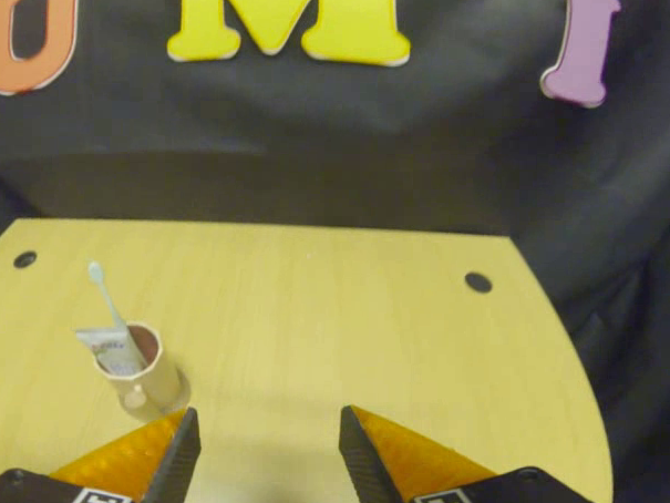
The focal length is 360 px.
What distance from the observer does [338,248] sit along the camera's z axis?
0.552m

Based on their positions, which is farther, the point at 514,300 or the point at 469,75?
the point at 514,300

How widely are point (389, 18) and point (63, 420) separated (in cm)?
63.4

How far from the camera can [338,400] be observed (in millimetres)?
346

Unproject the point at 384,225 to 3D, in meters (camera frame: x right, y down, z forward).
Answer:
(0.082, -0.049, 0.590)

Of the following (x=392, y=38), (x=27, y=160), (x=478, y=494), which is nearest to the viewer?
(x=478, y=494)

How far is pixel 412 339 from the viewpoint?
424mm

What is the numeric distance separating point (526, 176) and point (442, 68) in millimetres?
236

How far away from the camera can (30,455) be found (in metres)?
0.216

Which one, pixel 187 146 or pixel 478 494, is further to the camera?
pixel 187 146

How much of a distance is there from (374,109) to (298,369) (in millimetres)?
366

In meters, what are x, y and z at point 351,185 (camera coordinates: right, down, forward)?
(0.027, -0.110, 0.528)

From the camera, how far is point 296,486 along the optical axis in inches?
10.35

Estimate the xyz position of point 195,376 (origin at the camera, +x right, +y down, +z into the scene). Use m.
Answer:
(-0.145, 0.150, 0.347)

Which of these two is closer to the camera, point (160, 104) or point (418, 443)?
point (418, 443)

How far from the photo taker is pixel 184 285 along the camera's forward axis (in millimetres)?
455

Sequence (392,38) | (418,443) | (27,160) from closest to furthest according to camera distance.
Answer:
(418,443) → (392,38) → (27,160)

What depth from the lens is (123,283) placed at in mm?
444

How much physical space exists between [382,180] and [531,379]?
1.207ft

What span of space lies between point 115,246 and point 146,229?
6.3 cm

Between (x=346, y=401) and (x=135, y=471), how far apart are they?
0.971 ft

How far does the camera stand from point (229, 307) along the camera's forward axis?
434 millimetres

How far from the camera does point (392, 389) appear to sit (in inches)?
14.32
